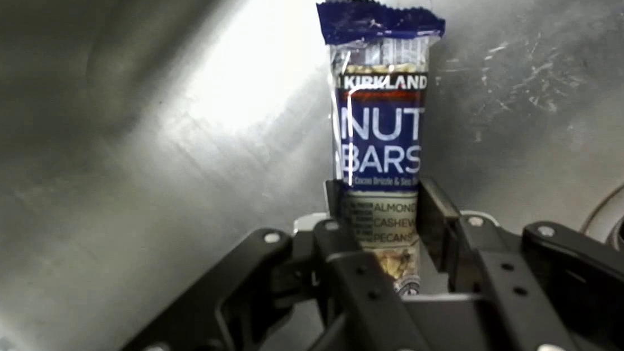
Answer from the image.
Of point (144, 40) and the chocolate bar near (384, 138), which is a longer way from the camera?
Point (144, 40), I'd say.

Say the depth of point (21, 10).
Point (21, 10) sits about 14.3 cm away.

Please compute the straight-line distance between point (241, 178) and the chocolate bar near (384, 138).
Approximately 10.1 cm.

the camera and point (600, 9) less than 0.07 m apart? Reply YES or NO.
NO

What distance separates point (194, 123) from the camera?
22.1 cm or so.

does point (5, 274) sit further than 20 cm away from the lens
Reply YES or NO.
NO

